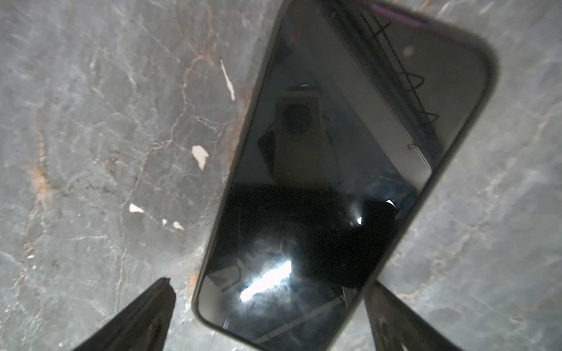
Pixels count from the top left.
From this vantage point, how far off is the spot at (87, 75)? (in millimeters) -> Approximately 90 millimeters
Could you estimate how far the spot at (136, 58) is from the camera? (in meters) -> Approximately 0.09 meters
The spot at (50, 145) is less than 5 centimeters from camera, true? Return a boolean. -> False
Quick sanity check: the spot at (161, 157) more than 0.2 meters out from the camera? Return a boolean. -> False
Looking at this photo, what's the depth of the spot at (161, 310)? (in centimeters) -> Approximately 8 centimeters
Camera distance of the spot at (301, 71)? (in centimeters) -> Approximately 8 centimeters
